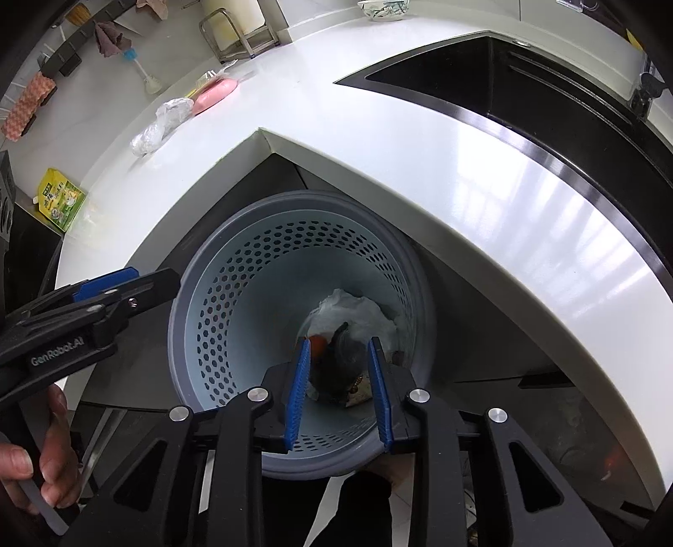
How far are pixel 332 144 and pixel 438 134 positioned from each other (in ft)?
0.250

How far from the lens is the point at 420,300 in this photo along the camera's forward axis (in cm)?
17.8

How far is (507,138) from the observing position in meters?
0.133

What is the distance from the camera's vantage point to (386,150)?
0.152 m

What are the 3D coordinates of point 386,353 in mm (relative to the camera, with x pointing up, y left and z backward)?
(-106, -78, -397)

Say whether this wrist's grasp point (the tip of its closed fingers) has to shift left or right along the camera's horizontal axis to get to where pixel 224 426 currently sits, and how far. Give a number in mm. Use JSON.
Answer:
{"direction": "left", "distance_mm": 33}

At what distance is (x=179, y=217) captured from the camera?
214 mm

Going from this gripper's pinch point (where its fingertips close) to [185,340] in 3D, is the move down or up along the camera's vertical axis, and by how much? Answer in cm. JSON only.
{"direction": "down", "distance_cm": 2.3}

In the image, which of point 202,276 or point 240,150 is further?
point 202,276

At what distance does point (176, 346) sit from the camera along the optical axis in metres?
0.232

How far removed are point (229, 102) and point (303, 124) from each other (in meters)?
0.192

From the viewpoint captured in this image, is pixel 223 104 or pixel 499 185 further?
pixel 223 104

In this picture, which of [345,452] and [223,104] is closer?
[345,452]

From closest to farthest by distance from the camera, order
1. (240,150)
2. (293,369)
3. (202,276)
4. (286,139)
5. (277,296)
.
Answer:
(293,369) < (286,139) < (240,150) < (202,276) < (277,296)

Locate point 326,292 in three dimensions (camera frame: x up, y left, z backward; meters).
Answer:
(-0.009, 0.020, -0.436)

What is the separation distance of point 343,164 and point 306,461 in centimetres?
21.9

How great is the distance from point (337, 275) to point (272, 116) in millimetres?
238

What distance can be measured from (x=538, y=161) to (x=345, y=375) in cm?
37.5

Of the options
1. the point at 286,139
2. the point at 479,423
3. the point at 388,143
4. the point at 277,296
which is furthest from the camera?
the point at 277,296

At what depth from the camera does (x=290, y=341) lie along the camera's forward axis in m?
0.446

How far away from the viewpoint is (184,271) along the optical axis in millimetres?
250

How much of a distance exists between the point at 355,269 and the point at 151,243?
0.824 feet

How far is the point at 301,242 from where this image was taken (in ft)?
1.012

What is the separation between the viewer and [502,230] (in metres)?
0.113

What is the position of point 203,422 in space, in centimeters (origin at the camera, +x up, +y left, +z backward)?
(-4.4, 4.4, -6.8)

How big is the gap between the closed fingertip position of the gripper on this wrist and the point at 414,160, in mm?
126

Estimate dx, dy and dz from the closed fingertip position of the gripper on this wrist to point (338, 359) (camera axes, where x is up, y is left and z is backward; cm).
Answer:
(-8.2, 0.0, -27.8)
